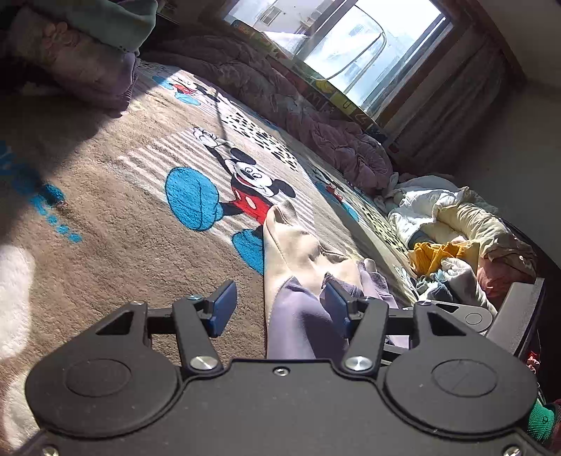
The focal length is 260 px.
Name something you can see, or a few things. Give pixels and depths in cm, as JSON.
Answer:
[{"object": "rumpled mauve quilt", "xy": [309, 116], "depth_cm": 141.5}]

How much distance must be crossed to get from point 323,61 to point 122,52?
1.60 m

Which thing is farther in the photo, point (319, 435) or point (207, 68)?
point (207, 68)

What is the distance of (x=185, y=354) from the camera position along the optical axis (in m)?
0.06

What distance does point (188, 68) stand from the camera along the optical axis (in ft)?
3.65

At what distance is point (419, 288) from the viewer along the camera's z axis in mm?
661

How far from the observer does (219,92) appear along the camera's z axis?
101.2 centimetres

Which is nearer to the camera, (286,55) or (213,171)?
(213,171)

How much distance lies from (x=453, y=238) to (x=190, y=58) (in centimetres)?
154.5

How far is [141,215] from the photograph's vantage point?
0.21 metres

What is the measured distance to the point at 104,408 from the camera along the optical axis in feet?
0.12

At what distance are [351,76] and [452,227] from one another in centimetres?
121.4

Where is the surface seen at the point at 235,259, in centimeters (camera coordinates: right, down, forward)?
(-4.6, 3.3, 25.6)

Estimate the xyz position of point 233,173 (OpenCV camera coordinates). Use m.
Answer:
(-0.081, -0.088, 0.429)

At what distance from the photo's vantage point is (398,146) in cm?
176.0

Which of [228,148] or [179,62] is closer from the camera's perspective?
[228,148]

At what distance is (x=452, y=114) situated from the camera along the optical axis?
157.4 centimetres

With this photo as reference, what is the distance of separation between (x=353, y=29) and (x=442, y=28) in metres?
0.81
